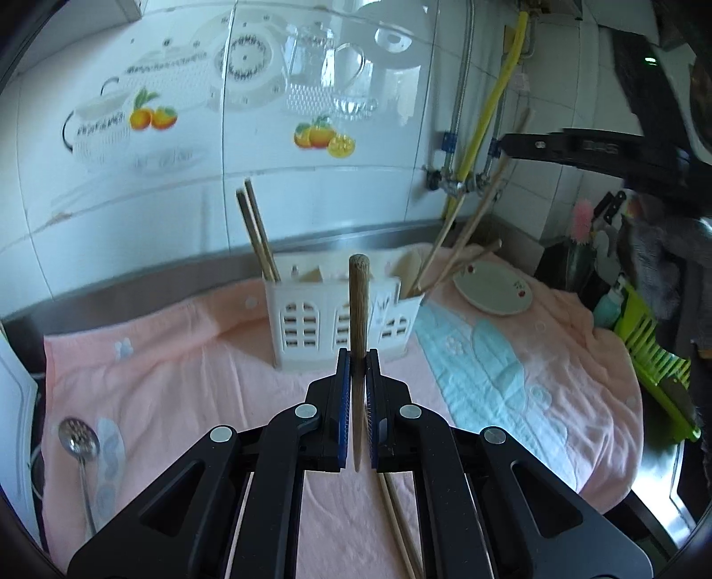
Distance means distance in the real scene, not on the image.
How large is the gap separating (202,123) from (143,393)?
0.354 m

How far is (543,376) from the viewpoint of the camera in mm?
368

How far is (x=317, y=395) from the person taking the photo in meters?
0.089

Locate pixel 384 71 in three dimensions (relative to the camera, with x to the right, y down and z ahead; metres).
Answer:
(0.039, -0.334, 0.326)

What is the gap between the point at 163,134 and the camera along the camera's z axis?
9.05 inches

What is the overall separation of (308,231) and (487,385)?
1.200 feet

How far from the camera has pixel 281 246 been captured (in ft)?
1.311

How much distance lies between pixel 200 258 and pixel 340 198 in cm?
23.6

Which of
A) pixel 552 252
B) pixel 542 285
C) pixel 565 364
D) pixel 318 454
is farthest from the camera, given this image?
pixel 552 252

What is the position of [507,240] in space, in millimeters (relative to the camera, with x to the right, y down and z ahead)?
(390, -124, 639)

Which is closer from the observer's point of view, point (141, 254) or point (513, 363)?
point (141, 254)

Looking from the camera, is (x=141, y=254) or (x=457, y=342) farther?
(x=457, y=342)

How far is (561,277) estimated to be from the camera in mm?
569

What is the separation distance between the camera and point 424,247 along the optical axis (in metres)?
0.547

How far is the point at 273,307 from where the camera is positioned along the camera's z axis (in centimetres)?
28.5

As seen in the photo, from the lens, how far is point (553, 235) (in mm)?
602

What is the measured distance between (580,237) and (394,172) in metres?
0.458

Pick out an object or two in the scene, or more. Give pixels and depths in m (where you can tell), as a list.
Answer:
- slotted spoon [79,439]
- pink towel [187,370]: 0.311 m
- wooden chopstick [358,303]: 0.111 m
- plate [493,287]: 0.554 m
- white utensil holder [343,321]
